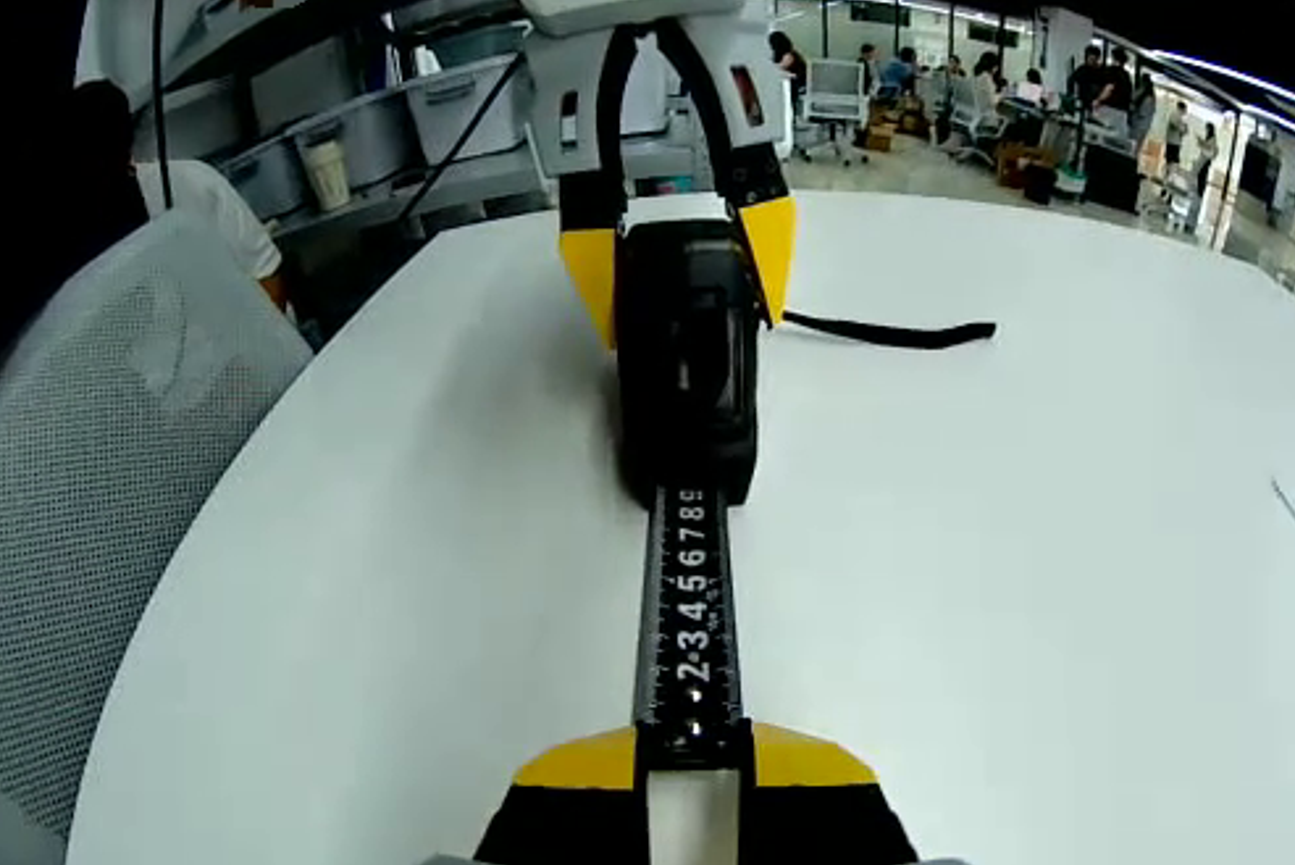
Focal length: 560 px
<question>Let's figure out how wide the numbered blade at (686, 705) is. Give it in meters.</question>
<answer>0.024 m</answer>
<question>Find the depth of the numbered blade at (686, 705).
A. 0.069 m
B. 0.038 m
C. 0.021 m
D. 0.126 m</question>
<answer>D</answer>
